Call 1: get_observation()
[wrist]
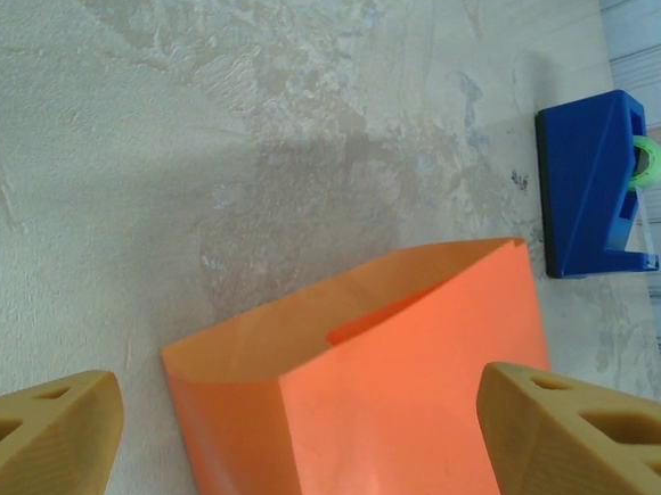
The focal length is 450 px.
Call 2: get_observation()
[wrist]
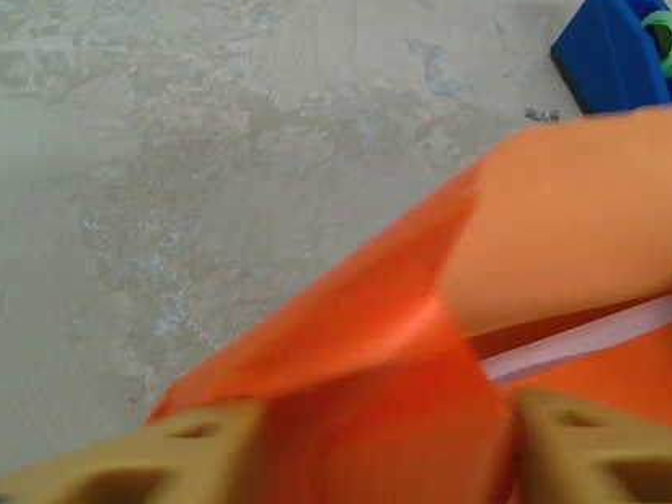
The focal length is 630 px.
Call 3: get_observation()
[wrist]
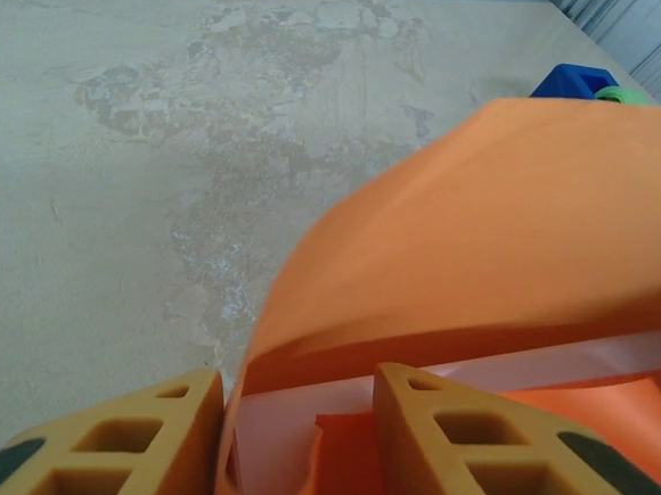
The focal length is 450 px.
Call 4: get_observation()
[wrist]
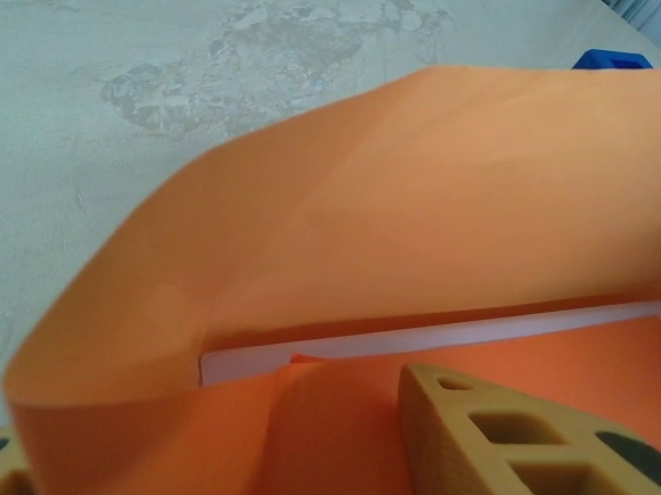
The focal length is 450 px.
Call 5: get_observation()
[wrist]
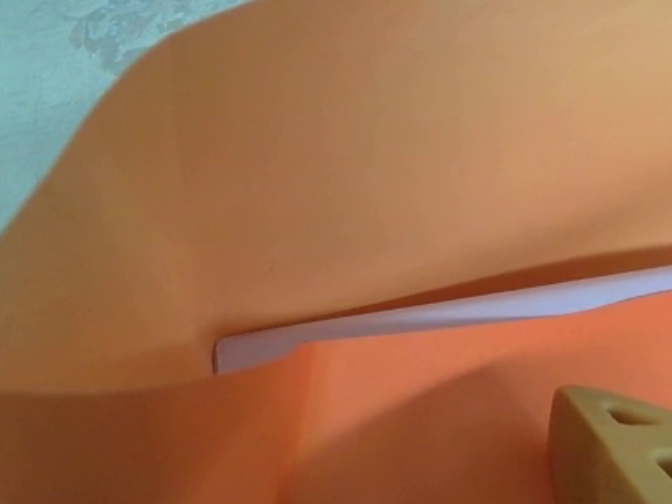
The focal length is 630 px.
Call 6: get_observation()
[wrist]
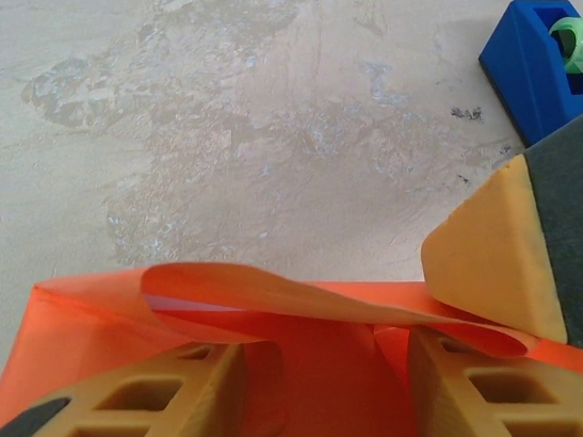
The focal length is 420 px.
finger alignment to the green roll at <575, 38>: right: 199 millimetres, then up: 41 millimetres
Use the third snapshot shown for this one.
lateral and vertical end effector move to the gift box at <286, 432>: left: 2 millimetres, then down: 5 millimetres
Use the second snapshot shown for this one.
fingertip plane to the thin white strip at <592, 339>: 40 millimetres
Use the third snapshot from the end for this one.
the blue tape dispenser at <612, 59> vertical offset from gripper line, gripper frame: up: 34 millimetres
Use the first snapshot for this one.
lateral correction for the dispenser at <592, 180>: right: 244 millimetres
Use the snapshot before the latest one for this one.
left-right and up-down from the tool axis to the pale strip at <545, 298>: right: 29 millimetres, then up: 5 millimetres
